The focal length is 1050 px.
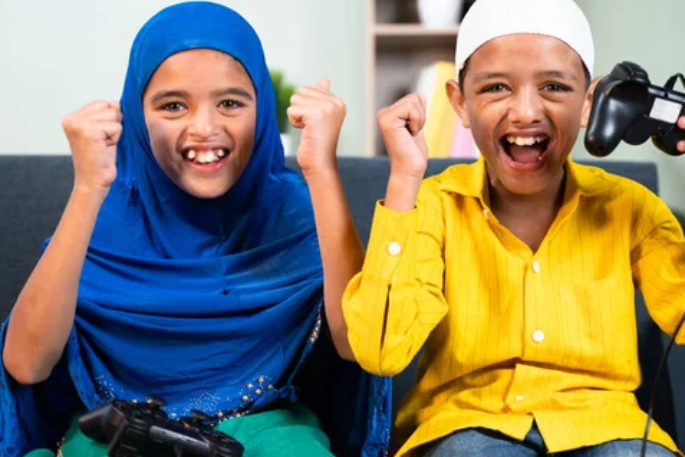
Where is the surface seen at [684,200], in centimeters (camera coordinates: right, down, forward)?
(81, -7, 249)

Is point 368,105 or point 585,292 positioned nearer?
point 585,292

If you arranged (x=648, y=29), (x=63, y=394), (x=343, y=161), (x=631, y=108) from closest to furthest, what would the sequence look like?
1. (x=631, y=108)
2. (x=63, y=394)
3. (x=343, y=161)
4. (x=648, y=29)

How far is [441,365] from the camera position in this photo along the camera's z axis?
4.92 ft

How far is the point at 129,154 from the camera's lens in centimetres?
168

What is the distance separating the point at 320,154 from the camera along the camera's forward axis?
146 cm

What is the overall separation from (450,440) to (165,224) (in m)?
0.56

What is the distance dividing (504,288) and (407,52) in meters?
1.74

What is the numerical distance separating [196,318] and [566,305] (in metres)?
0.54

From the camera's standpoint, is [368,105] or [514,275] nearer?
[514,275]

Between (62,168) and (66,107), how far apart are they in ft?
4.29

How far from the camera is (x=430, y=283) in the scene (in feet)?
4.72

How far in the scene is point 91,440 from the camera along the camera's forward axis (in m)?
1.43

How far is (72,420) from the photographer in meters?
1.60

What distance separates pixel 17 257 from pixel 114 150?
0.57 metres

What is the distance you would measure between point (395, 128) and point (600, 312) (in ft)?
1.31

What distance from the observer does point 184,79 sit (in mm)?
1547

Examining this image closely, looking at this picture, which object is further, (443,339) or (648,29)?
(648,29)

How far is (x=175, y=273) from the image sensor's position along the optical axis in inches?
63.0

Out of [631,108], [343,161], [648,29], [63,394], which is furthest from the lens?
[648,29]

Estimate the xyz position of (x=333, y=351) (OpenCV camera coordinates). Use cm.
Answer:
(-1, 20, 167)

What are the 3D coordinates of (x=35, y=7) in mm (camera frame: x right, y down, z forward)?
(-913, -655, 3166)

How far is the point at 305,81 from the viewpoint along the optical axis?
3.28 metres
